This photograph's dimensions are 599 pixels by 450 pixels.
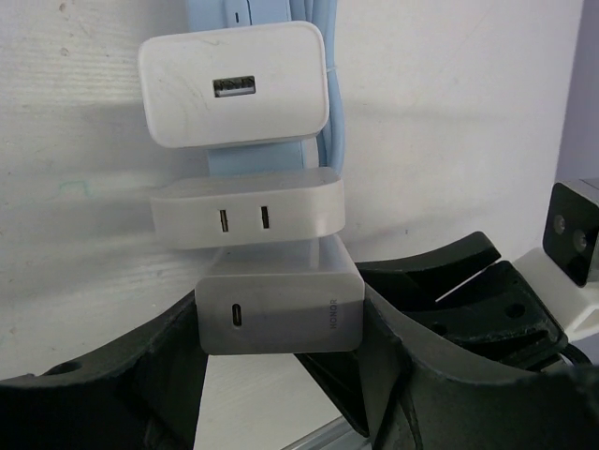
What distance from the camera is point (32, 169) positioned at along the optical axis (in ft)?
0.551

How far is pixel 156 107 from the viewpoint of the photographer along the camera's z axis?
10.6 centimetres

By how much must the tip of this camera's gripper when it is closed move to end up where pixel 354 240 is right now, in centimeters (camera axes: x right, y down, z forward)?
(4.7, -1.4, 14.6)

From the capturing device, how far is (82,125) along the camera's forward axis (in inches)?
6.91

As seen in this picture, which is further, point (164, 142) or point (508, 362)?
point (508, 362)

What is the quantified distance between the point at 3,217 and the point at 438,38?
0.326 m

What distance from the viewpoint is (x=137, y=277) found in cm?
20.5

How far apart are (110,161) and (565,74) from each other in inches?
20.57

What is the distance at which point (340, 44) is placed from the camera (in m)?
0.250

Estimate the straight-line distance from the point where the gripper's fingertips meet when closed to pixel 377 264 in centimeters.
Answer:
7.7

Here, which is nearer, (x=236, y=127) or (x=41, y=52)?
(x=236, y=127)

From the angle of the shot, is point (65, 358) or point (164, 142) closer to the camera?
point (164, 142)

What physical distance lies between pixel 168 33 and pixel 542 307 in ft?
0.736

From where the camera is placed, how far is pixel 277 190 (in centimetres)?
10.9

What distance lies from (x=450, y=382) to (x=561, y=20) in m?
0.523

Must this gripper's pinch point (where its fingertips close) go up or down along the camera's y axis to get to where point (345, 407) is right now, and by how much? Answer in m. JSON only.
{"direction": "down", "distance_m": 0.062}

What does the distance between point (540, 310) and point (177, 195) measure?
148 mm

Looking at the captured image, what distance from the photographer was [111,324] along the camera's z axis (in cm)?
20.2

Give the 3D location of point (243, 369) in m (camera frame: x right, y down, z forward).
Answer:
(-0.044, 0.101, 0.259)

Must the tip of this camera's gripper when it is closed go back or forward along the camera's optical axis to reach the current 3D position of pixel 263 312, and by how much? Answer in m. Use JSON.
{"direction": "back", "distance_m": 0.031}

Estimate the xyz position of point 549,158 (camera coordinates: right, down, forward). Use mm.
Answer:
(316, -89, 467)

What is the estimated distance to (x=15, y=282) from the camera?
173mm

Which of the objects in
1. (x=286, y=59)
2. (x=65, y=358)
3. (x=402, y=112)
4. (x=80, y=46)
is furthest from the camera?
(x=402, y=112)

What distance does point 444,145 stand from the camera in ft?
1.109

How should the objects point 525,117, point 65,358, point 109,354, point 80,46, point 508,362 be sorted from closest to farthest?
point 109,354, point 508,362, point 80,46, point 65,358, point 525,117

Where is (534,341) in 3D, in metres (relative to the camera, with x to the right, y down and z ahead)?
(0.092, 0.046, 0.145)

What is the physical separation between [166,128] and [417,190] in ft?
0.861
